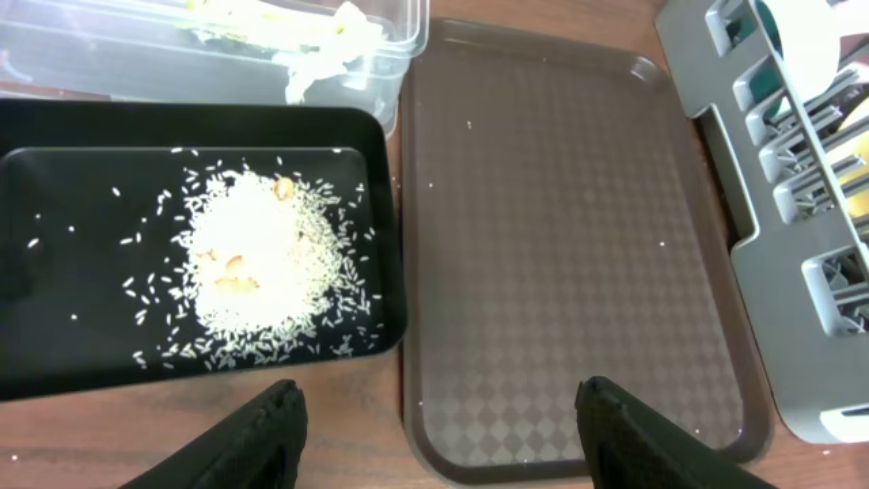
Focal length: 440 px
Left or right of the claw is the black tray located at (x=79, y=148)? Left.
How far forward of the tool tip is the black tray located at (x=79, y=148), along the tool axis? Around 0.238 m.
